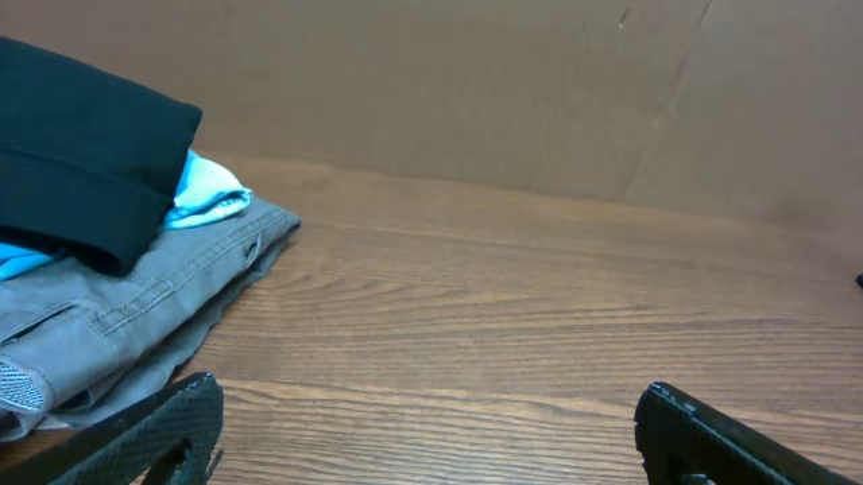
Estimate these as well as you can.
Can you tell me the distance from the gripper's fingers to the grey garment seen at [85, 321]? 20.8 cm
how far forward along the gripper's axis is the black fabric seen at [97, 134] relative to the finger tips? 21.4 cm
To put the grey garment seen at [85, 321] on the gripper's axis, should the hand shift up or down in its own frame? down
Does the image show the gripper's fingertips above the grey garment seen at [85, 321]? no
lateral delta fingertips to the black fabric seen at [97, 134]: 21.9 cm left
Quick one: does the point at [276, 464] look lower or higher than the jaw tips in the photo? lower
